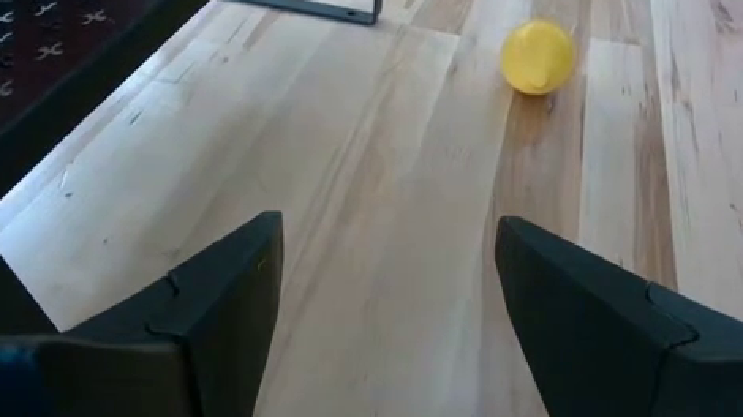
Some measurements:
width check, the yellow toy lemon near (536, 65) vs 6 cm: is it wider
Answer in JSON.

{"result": false}

